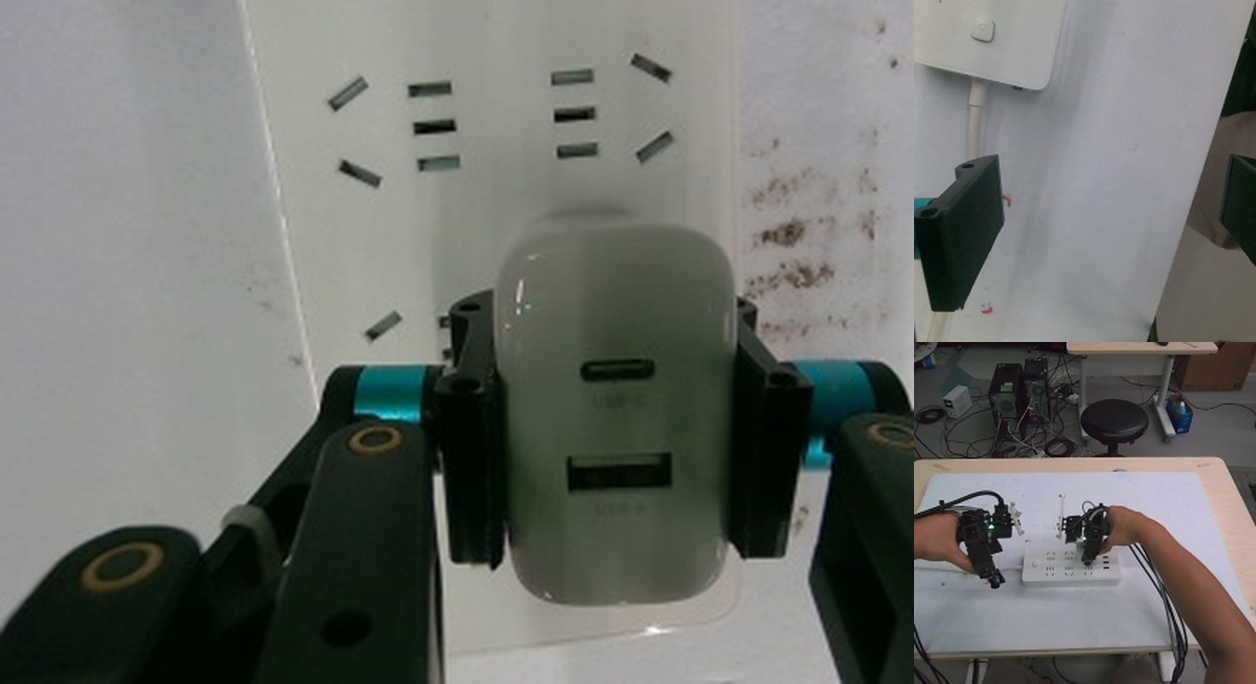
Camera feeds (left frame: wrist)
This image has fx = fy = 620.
The true width of the white USB charger at pixel (615, 408) is 1.2 inches.
The estimate for the length of the white USB charger at pixel (615, 408) is 2.2 inches.
The z-distance from the camera to the power strip at pixel (401, 173) is 4.4 inches.
